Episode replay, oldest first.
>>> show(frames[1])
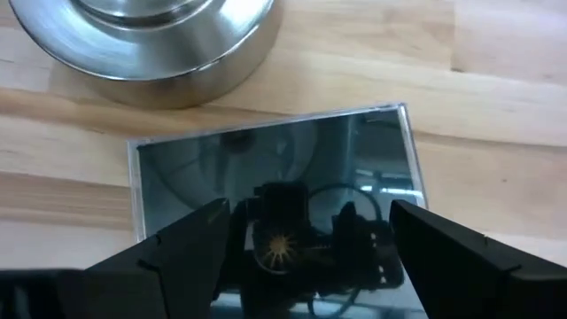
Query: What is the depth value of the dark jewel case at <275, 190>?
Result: 15.2 centimetres
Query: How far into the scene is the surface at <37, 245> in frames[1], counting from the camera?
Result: 14.5 centimetres
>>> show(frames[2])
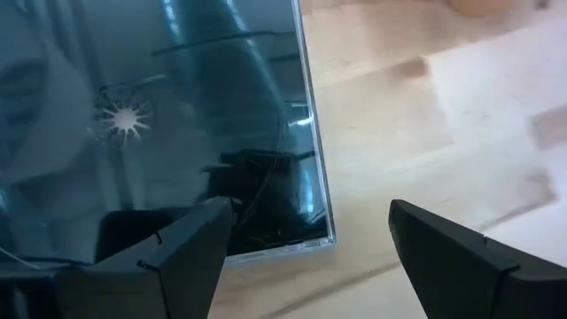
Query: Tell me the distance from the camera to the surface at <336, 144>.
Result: 11.6 centimetres
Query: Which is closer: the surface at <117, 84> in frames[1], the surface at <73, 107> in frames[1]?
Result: the surface at <117, 84> in frames[1]
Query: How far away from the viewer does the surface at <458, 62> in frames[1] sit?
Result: 16.9 centimetres
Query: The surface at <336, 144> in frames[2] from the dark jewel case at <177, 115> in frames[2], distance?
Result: 6.6 centimetres
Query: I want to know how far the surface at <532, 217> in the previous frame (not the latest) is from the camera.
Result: 15.6 centimetres
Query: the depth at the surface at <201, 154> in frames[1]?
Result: 15.4 centimetres
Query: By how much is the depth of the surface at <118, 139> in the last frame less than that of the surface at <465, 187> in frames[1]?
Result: 4.2 centimetres
